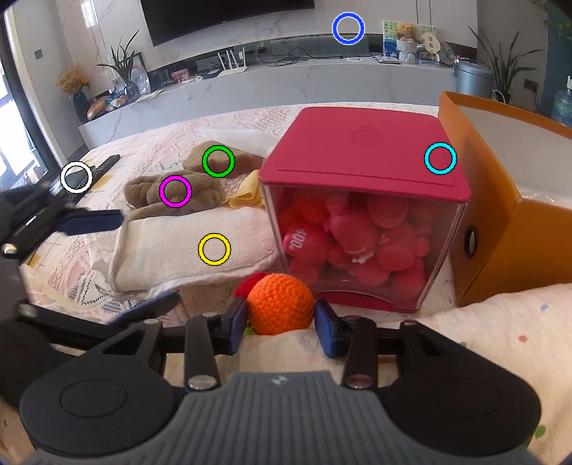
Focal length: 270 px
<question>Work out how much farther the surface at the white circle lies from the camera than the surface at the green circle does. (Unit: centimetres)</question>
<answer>Approximately 15.9 centimetres</answer>
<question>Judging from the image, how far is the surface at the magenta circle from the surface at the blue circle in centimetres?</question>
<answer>Approximately 180.8 centimetres</answer>
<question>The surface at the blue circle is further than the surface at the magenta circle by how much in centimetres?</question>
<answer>Approximately 106.4 centimetres</answer>
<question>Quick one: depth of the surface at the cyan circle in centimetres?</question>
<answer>Approximately 13.7 centimetres</answer>
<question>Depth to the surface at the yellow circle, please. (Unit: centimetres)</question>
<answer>Approximately 19.6 centimetres</answer>
